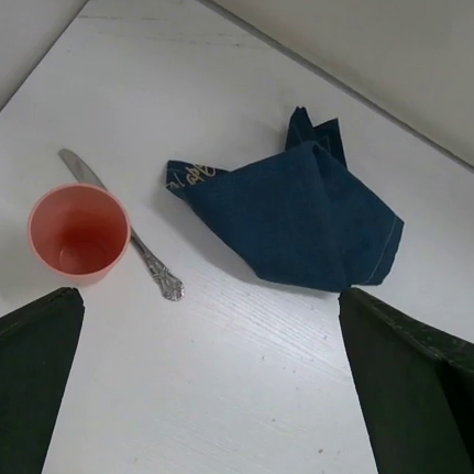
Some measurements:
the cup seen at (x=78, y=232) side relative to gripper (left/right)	Left
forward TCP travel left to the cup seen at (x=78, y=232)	23 centimetres
